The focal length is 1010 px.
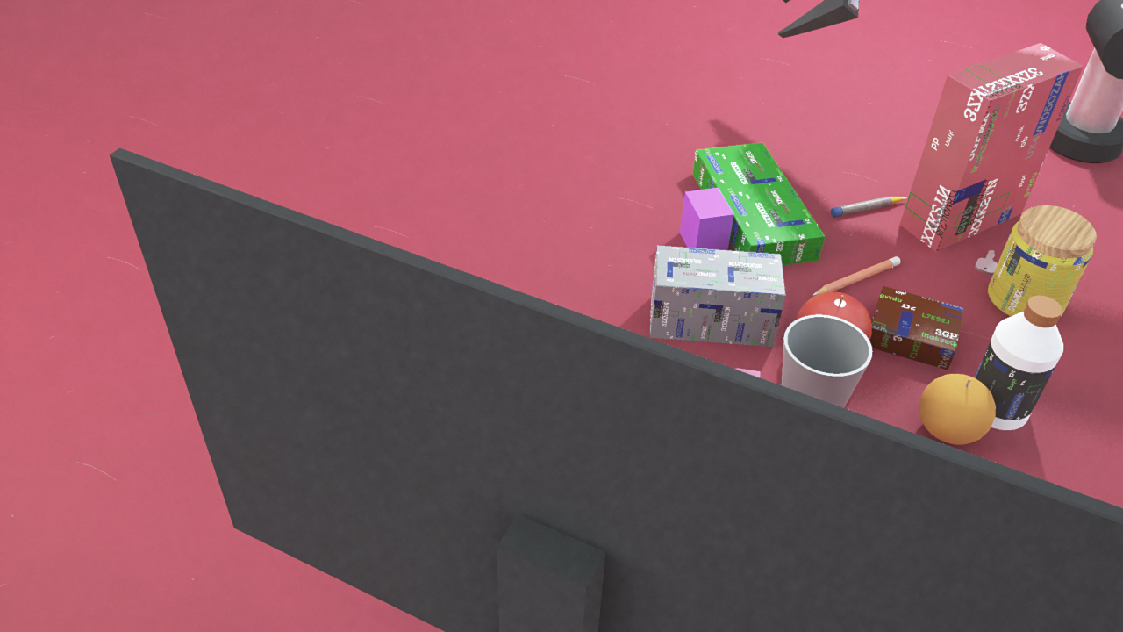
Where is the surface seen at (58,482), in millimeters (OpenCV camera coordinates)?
(-461, 152, 928)

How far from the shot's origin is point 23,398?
1002 millimetres

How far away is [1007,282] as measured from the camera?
110.3 cm

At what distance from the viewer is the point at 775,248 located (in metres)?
1.16

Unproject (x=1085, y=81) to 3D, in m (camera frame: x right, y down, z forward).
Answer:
(0.682, -0.305, 1.318)

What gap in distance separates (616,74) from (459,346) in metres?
1.06

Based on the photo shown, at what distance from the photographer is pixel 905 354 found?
3.509 ft

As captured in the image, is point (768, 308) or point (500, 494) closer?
point (500, 494)

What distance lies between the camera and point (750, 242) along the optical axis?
3.768 ft

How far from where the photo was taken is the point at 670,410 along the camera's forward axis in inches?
18.31

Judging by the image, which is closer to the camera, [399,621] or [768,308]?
[399,621]

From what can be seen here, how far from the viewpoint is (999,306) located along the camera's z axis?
3.686 ft

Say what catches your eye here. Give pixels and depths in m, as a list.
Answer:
- pen (859, 276): 1.156 m
- box (988, 144): 1.117 m

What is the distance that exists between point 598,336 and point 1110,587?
0.764 feet

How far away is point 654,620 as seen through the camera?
583 mm

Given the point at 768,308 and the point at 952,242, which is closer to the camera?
the point at 768,308

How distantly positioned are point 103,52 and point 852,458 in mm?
1409

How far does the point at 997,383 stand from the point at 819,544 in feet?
1.91
